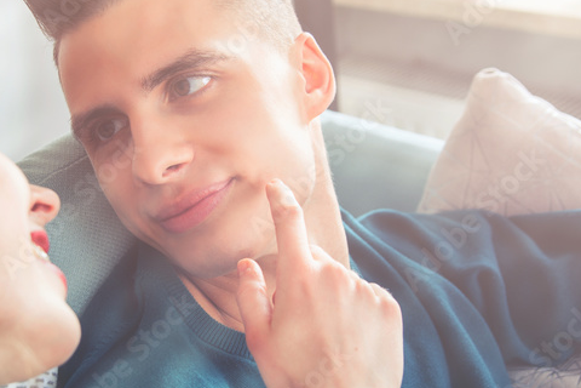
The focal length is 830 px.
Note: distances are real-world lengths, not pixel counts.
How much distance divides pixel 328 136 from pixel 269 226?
55 centimetres

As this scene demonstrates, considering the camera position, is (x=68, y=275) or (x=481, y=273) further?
(x=481, y=273)

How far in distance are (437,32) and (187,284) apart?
4.25 ft

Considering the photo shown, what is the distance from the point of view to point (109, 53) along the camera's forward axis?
501mm

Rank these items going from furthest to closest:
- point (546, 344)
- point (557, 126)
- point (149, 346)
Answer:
point (557, 126) → point (546, 344) → point (149, 346)

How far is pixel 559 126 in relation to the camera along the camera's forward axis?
0.91 meters

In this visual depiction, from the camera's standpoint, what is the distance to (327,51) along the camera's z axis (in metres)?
1.19

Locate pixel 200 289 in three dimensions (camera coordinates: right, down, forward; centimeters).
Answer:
(-6, 6, 56)

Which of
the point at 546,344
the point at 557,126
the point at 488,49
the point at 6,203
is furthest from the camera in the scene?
the point at 488,49

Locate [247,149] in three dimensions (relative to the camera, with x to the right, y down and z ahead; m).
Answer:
(-0.03, -0.03, 0.56)

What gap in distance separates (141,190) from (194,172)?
0.12ft

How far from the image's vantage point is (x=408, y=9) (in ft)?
5.09

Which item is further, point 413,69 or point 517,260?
point 413,69

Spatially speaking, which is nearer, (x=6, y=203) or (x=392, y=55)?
(x=6, y=203)

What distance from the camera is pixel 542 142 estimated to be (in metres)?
0.91

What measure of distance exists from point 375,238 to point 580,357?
21cm

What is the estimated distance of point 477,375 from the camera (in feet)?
2.11

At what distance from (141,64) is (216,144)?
0.07 m

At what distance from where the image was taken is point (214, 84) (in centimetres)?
54

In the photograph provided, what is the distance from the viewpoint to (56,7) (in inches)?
20.7

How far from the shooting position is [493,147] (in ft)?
3.02

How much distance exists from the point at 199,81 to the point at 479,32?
1.27 m

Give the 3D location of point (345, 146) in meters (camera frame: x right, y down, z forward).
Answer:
(0.07, -0.06, 1.08)
